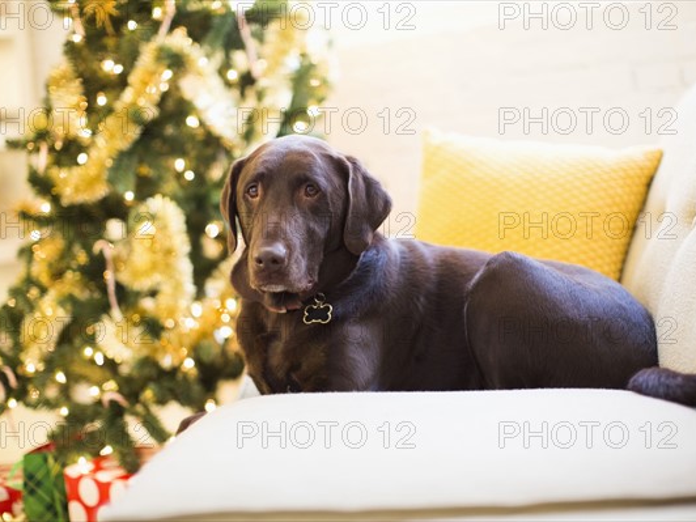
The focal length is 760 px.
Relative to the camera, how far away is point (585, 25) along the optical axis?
283 centimetres

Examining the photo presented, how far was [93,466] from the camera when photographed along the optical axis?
2.51 meters

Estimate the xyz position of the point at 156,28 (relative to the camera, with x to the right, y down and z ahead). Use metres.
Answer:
(-0.66, -0.80, 2.62)

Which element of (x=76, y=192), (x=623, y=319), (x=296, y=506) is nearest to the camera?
(x=296, y=506)

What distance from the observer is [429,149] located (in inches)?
92.3

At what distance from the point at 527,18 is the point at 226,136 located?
4.16 feet

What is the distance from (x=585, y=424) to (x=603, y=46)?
2094 millimetres

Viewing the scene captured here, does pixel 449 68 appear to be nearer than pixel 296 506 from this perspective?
No

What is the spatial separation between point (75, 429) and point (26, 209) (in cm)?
80

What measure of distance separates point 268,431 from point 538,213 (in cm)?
118

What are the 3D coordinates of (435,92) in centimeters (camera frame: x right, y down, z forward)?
(38, -73, 329)

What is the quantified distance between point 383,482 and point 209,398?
1.94m

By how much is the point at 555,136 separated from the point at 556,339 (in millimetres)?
1565

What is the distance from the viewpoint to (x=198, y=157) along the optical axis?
273 cm

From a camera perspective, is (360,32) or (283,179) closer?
(283,179)

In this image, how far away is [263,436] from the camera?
1.10 m

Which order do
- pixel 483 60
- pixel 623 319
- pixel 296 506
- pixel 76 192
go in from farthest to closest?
pixel 483 60 → pixel 76 192 → pixel 623 319 → pixel 296 506

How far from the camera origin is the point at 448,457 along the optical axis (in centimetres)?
100

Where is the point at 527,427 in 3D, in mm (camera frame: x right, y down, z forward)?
(256, 236, 1072)

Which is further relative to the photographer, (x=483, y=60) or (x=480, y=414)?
(x=483, y=60)

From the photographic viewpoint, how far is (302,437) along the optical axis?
1.08 m

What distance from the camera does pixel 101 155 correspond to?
2.56 metres

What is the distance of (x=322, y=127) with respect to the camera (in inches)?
146
